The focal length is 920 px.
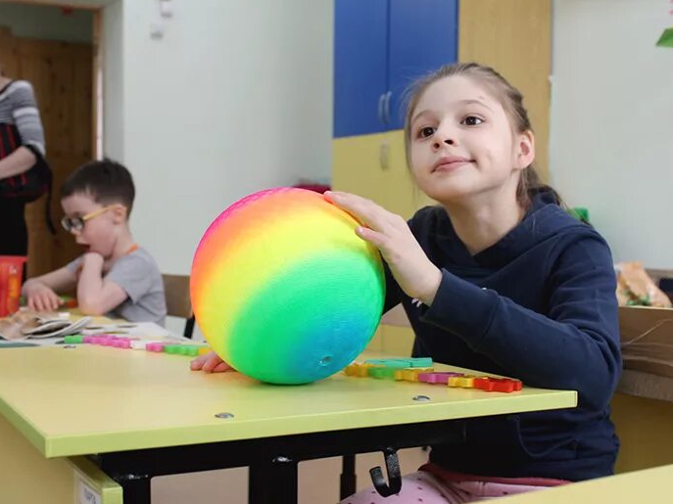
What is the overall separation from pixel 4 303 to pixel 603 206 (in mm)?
2587

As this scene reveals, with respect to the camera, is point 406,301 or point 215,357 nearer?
point 215,357

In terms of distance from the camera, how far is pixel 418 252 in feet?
3.82

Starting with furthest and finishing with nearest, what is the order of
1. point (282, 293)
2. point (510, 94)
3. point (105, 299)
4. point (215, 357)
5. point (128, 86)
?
point (128, 86), point (105, 299), point (510, 94), point (215, 357), point (282, 293)

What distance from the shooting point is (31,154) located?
12.5 feet

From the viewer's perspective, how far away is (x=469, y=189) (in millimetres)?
1413

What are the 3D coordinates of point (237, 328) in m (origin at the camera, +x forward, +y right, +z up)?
(1.12, -0.12, -0.09)

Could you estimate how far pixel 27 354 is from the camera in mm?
1503

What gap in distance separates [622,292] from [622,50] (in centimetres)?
133

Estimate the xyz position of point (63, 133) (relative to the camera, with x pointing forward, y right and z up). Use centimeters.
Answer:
(793, -233, 101)

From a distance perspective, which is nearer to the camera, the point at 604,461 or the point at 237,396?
the point at 237,396

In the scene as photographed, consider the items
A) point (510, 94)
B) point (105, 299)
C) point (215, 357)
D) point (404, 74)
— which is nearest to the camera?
point (215, 357)

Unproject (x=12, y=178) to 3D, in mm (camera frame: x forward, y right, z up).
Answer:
(3771, -1312, 297)

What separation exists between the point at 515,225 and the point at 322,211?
1.61 feet

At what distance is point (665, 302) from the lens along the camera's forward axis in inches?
119

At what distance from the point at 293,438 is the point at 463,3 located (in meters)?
3.51

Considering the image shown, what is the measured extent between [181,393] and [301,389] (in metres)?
0.15

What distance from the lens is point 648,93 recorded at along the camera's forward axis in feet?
12.4

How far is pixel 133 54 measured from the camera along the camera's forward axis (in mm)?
5631

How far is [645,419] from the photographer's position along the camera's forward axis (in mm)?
1674

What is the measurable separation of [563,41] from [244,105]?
7.97 feet

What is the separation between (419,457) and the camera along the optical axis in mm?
3427

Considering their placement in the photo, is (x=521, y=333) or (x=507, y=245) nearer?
(x=521, y=333)
